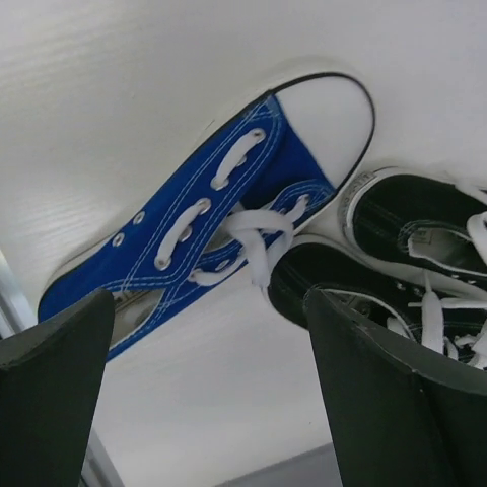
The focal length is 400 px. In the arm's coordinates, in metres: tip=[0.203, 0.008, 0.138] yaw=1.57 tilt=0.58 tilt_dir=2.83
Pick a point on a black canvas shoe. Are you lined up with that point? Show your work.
Black canvas shoe: pixel (403, 306)
Going straight down, the gripper lands at: (189, 254)
Offset right in the image ≈ 0.134 m
Offset up in the image ≈ -0.045 m
Image right, in the arm's axes = (cos(yaw), sin(yaw)) = (cos(1.57), sin(1.57)) = (0.001, 1.000)
Image up, in the arm's axes = (-sin(yaw), cos(yaw)) = (-1.000, 0.001)
Move = offset right × image right + offset up × image up = 0.134 × (0.001, 1.000) + (-0.045) × (-1.000, 0.001) = (0.045, 0.134) m
New position = tip + move = (0.203, 0.008) + (0.045, 0.134) = (0.248, 0.142) m
Length of the move = √(0.045² + 0.134²) = 0.141 m
Lined up (within 0.02 m)? 0.141 ≥ 0.02, so no
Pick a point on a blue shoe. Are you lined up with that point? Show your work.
Blue shoe: pixel (229, 212)
Going straight down, the gripper lands at: (189, 254)
Offset right in the image ≈ 0.025 m
Offset up in the image ≈ 0.016 m
Image right, in the arm's axes = (cos(yaw), sin(yaw)) = (cos(1.57), sin(1.57)) = (0.001, 1.000)
Image up, in the arm's axes = (-sin(yaw), cos(yaw)) = (-1.000, 0.001)
Move = offset right × image right + offset up × image up = 0.025 × (0.001, 1.000) + 0.016 × (-1.000, 0.001) = (-0.016, 0.025) m
New position = tip + move = (0.203, 0.008) + (-0.016, 0.025) = (0.187, 0.033) m
Length of the move = √((-0.016)² + 0.025²) = 0.030 m
Lined up (within 0.02 m)? 0.030 ≥ 0.02, so no
